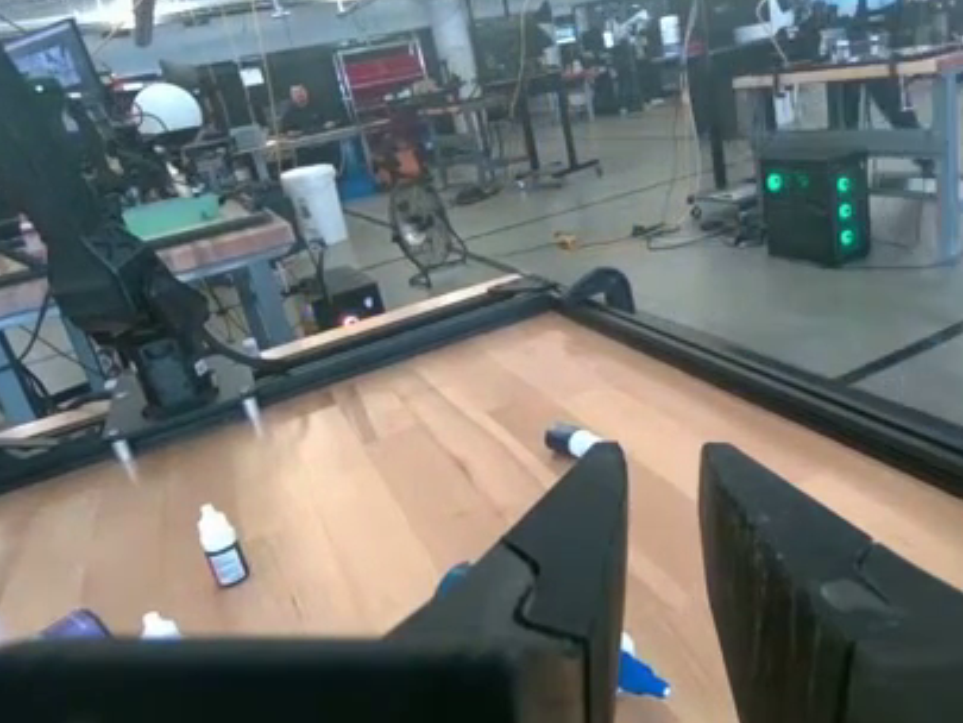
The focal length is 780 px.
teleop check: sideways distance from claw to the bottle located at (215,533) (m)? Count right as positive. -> -0.229
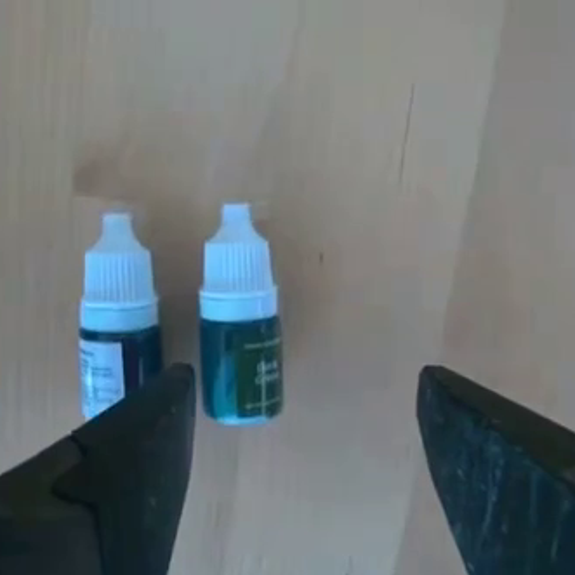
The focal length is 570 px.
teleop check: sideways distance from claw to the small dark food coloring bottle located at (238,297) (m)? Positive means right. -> -0.013
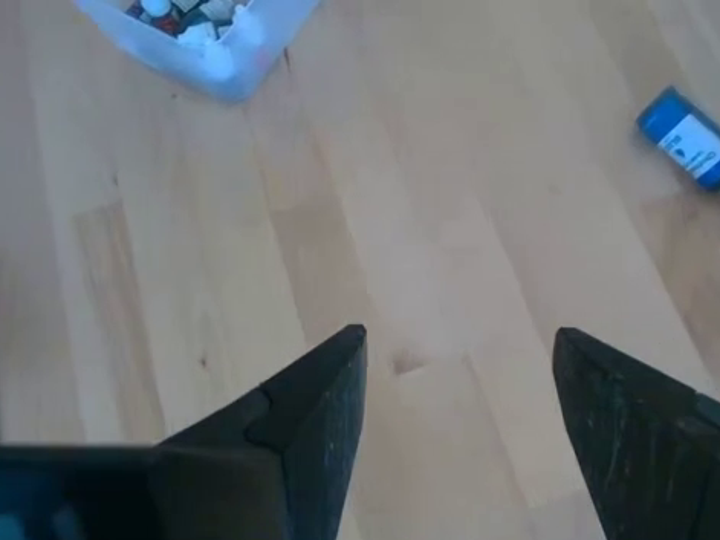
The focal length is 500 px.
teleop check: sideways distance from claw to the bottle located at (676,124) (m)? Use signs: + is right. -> +0.166
